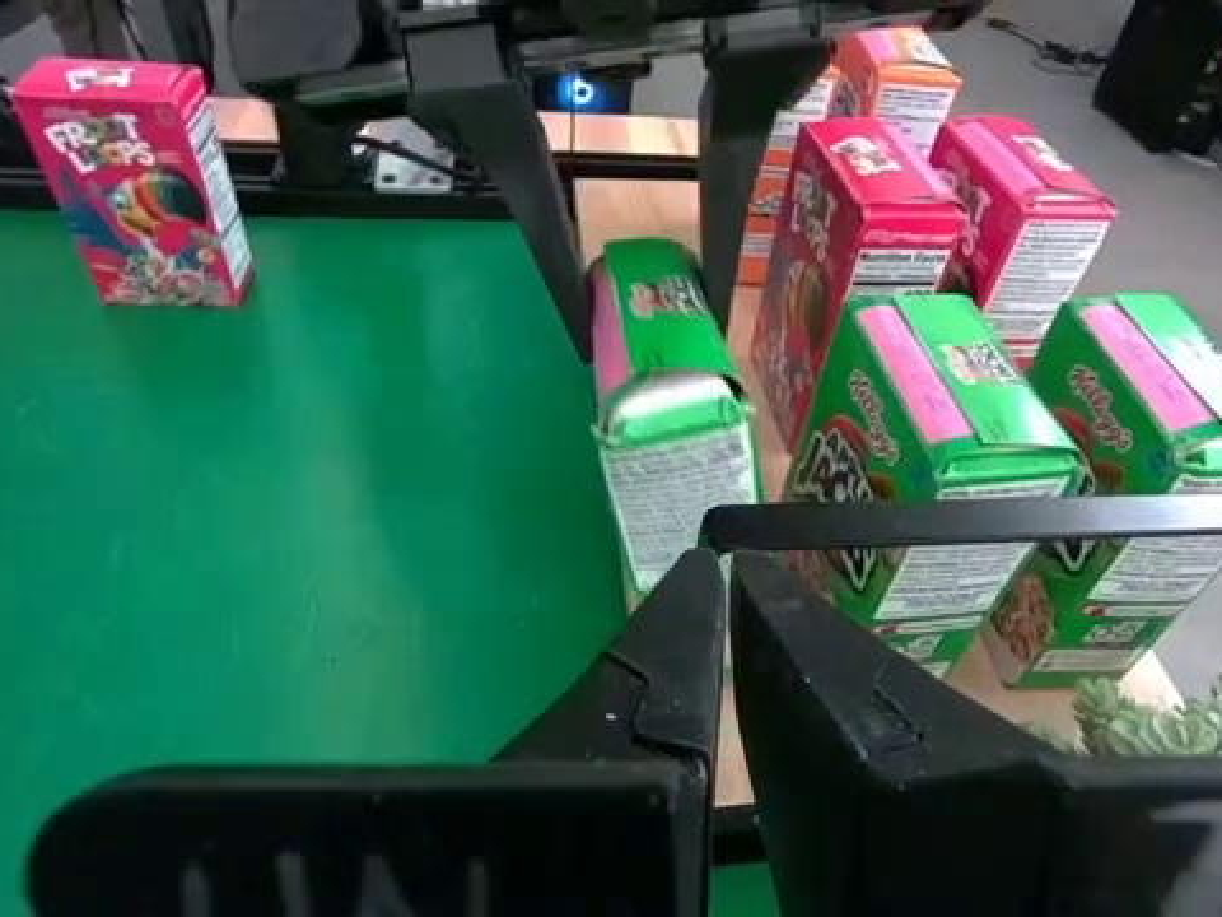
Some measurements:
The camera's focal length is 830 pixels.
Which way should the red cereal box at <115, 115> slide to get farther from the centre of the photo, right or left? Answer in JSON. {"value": "left"}
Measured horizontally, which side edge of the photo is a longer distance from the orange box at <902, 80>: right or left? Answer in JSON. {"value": "left"}
